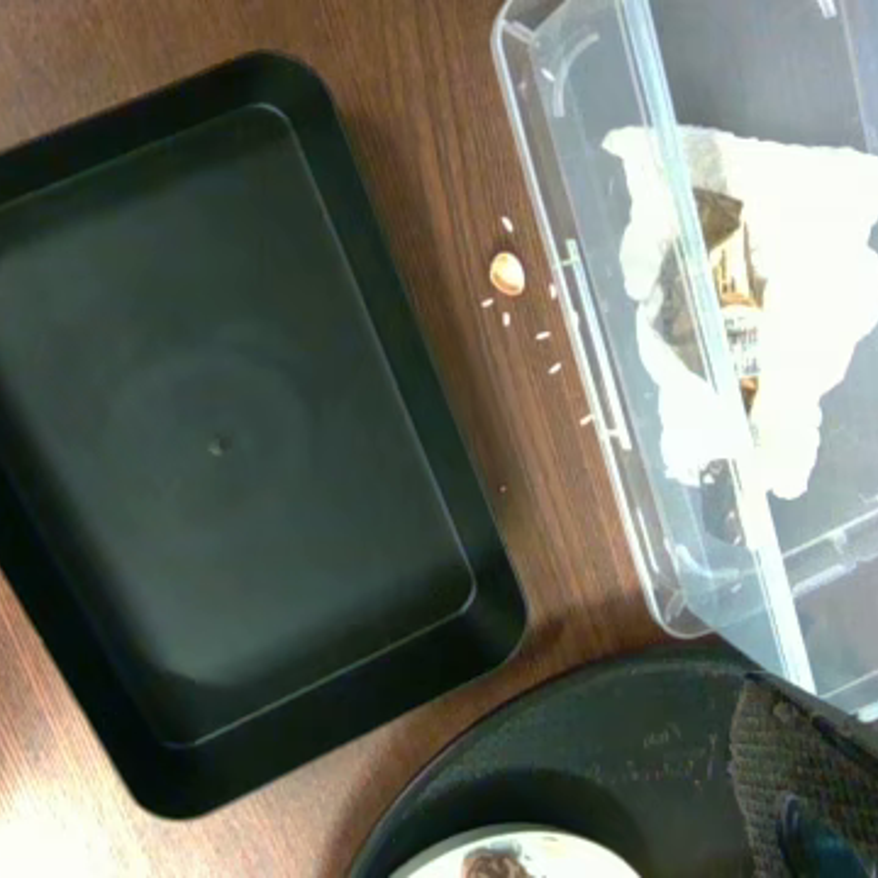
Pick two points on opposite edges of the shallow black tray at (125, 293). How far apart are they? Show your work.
Actual size ~ 28.1 cm
Edges: (61, 130), (311, 755)
Size in pixels = sqrt((311 - 61)**2 + (755 - 130)**2) = 673 px
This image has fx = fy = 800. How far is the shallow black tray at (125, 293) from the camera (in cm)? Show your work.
Distance from the camera = focal length * actual size / size in pixels = 800 * 28.1 / 673 = 33.4 cm
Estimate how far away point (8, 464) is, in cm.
33.0
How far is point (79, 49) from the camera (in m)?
0.31
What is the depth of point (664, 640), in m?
0.42
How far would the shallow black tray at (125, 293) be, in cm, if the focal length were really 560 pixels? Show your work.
Distance from the camera = focal length * actual size / size in pixels = 560 * 28.1 / 673 = 23.4 cm
